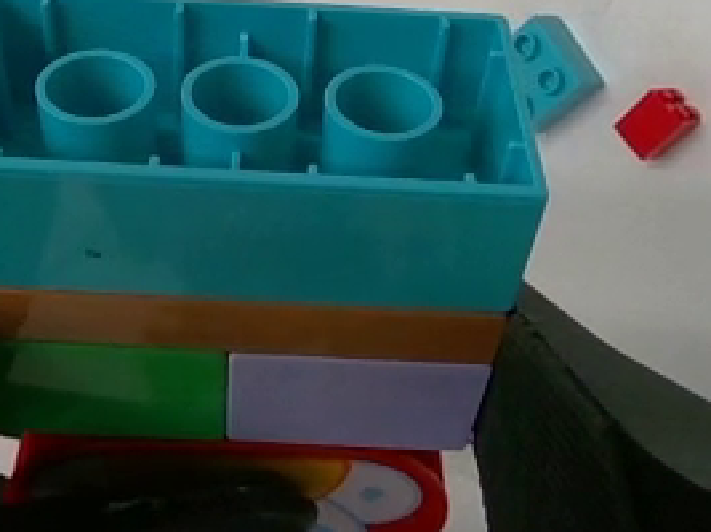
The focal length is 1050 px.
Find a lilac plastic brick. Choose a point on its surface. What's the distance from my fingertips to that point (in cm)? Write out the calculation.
Where the fingertips would meet: at (236, 283), depth: about 14.9 cm
Lilac plastic brick: at (283, 397), depth: about 12.9 cm
Forward = object depth - fingertip depth = 12.9 - 14.9 = -2.0 cm
Right of the fingertips: about 0.7 cm
Down from the fingertips: about 1.2 cm
Total distance = sqrt(forward^2 + right^2 + down^2) = sqrt((-2.0)^2 + 0.7^2 + 1.2^2) = 2.4 cm
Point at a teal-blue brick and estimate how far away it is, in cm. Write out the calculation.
Pixel: (81, 97)
Opposite edges: (225, 295), (240, 3)
Span in the image = sqrt((240 - 225)^2 + (295 - 3)^2) = 292 px
Real span: about 3.6 cm
Depth = focal length * real span / span in the image = 1050 * 3.6 / 292 = 12.9 cm
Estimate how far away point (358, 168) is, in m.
0.115
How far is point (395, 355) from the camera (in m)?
0.124
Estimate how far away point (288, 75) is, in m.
0.119
